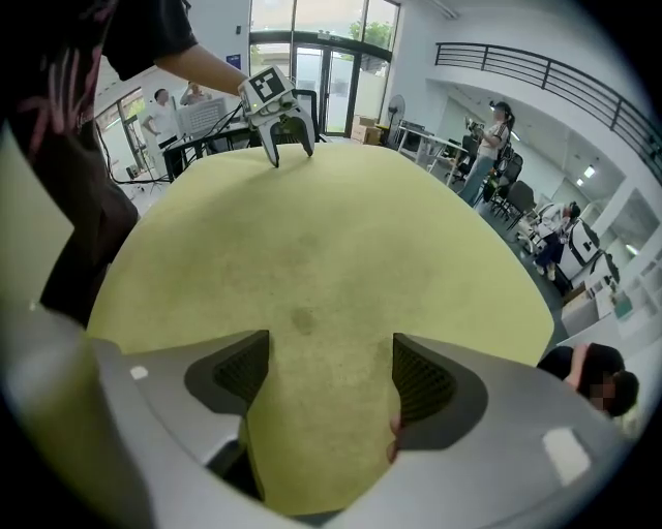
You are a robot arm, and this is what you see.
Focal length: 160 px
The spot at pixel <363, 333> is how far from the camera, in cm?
12.6 centimeters

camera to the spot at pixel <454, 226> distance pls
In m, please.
0.231 meters

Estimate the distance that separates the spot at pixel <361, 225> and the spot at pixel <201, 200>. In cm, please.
28.2 centimeters

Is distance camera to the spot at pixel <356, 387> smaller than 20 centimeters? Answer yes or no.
yes

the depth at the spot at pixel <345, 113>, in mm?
3696 millimeters

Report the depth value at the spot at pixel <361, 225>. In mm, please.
209 millimeters

